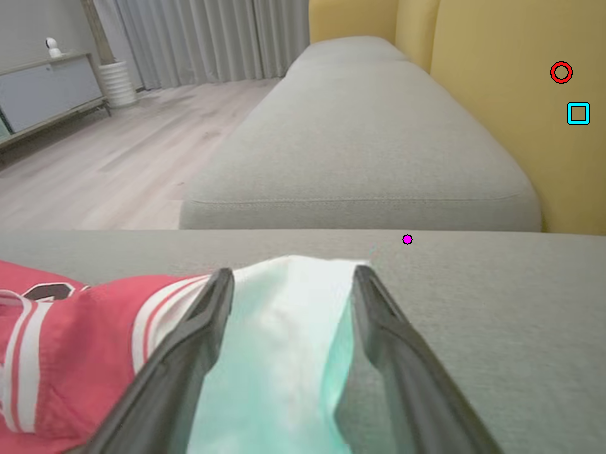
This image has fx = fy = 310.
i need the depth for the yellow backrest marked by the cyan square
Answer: Looks like 40.6cm.
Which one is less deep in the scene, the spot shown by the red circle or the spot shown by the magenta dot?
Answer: The closer one is the spot shown by the magenta dot.
